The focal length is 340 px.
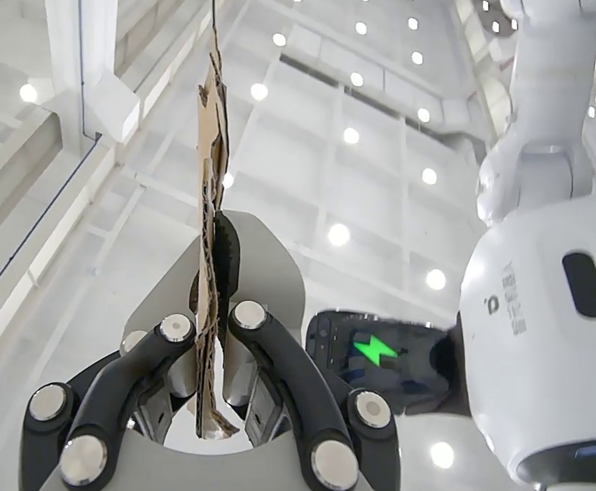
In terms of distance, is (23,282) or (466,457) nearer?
(23,282)

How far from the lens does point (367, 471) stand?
0.228 ft

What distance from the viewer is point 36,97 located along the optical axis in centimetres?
296.4

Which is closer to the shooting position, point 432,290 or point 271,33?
point 432,290

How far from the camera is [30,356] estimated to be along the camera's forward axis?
241.4cm

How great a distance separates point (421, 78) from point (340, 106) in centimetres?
161.2

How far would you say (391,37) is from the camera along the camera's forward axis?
18.992 feet

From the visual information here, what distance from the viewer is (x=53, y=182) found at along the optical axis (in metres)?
2.972

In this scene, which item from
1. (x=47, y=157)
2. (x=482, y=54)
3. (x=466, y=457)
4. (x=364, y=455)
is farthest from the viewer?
(x=482, y=54)

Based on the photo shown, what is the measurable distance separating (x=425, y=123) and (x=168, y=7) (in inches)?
159.23

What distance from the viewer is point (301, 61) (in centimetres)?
492.7

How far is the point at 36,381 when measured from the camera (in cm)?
234.0

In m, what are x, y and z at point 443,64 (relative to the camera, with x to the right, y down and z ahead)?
(2.363, -3.000, 5.952)

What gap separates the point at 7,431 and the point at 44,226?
1.693 meters

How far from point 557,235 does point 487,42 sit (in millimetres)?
6426

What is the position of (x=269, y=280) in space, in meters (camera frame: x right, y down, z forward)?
(-0.011, 0.012, 0.107)

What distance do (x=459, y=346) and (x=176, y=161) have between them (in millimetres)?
3688

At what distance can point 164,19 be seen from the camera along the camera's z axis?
4.077m

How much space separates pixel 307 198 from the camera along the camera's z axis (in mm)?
4085

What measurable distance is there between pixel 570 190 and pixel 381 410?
56.3 centimetres

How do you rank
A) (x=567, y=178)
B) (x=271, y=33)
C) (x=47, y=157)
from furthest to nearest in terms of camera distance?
1. (x=271, y=33)
2. (x=47, y=157)
3. (x=567, y=178)

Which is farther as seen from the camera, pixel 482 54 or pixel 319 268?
pixel 482 54

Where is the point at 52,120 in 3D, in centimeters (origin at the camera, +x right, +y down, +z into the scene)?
(-258.0, -130.1, 296.1)
